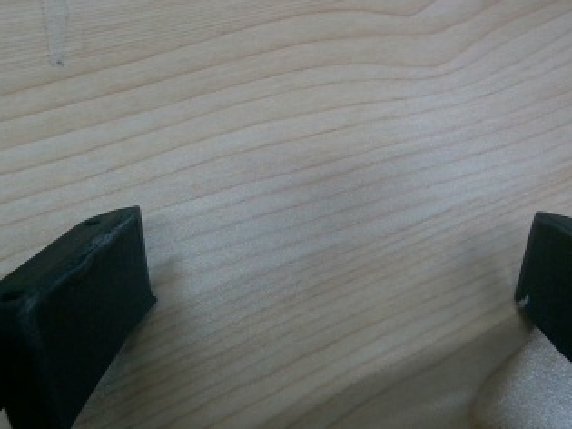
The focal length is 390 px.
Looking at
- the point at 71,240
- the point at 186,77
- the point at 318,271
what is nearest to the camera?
the point at 71,240

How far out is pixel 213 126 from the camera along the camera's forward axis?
0.380 feet

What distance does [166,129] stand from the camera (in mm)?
115

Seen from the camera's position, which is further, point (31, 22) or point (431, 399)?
point (31, 22)

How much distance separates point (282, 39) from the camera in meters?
0.13

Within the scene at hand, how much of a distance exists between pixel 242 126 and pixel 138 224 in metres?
0.05

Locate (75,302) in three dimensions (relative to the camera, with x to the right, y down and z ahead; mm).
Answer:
(-34, 14, 64)

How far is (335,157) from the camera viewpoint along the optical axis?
111 millimetres

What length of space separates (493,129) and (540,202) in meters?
0.03

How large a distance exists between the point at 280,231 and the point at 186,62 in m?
0.07

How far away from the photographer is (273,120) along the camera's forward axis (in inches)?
4.58

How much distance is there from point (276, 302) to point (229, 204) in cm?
2.9

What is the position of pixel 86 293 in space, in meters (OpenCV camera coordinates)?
(-0.033, 0.013, 0.066)

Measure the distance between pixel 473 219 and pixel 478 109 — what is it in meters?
0.04

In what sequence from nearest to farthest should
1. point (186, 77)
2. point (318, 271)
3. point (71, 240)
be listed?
point (71, 240) → point (318, 271) → point (186, 77)

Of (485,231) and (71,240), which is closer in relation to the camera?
(71,240)

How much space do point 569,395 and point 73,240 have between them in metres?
0.11

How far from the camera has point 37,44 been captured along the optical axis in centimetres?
13.0

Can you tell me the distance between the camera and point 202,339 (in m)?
0.09

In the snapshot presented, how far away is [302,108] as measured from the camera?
0.12 meters

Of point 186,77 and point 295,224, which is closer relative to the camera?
point 295,224

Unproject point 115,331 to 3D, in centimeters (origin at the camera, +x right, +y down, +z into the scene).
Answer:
(-3.2, 2.2, 7.4)

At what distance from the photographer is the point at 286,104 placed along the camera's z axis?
119 millimetres
